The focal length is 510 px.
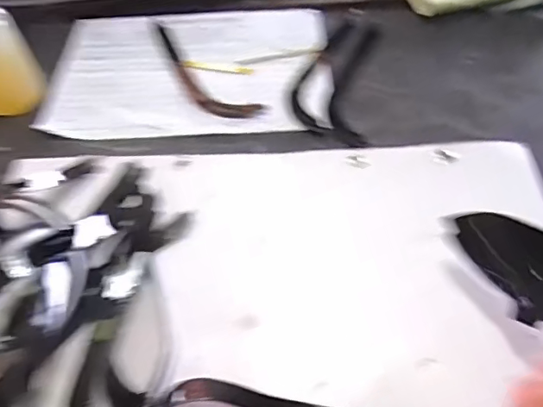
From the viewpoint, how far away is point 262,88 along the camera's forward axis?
1.749 feet

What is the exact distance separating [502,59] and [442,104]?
97 millimetres

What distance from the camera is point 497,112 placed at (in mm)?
482

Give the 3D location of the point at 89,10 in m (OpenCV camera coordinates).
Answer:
(-0.230, -0.244, 0.653)

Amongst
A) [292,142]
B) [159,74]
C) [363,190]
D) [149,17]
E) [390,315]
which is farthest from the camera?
[149,17]

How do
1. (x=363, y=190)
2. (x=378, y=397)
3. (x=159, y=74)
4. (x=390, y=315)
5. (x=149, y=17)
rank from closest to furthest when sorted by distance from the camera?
1. (x=378, y=397)
2. (x=390, y=315)
3. (x=363, y=190)
4. (x=159, y=74)
5. (x=149, y=17)

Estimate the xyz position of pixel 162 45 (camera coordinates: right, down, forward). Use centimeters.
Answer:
(-12.5, -18.3, 59.4)

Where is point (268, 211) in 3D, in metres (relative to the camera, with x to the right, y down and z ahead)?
(-0.002, 0.007, 0.432)

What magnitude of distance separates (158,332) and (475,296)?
0.23 meters

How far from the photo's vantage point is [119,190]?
447 mm

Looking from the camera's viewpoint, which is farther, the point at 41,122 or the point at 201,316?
the point at 41,122

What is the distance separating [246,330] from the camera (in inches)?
14.47

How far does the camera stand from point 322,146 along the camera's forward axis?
18.80 inches

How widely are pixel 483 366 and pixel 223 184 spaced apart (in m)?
0.25

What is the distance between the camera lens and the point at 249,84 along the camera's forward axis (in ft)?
1.77

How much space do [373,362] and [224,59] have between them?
0.38 meters

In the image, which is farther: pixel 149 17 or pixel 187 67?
pixel 149 17

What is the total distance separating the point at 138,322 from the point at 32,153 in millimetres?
228

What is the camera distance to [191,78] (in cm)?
56.0

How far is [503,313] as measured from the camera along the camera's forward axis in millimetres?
335

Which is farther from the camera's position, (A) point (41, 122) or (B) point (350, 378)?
(A) point (41, 122)

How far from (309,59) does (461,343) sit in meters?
0.35

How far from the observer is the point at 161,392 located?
0.34 m
